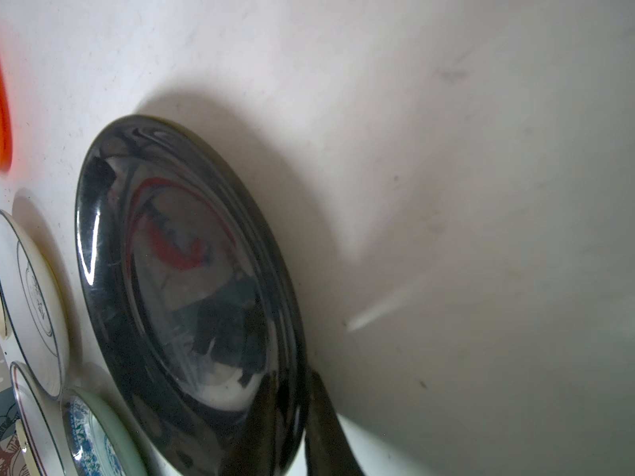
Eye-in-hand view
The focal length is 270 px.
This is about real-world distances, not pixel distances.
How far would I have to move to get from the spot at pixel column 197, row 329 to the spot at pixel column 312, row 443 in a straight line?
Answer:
75 mm
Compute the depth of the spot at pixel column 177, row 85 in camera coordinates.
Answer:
98 mm
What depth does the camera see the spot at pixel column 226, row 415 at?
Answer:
119 mm
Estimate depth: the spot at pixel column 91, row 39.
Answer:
121 mm
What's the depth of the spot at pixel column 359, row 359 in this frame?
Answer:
86 mm
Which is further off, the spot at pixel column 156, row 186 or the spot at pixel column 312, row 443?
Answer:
the spot at pixel column 156, row 186
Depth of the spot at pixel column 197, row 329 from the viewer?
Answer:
117 mm
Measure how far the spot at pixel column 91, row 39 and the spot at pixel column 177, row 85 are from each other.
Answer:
74 mm
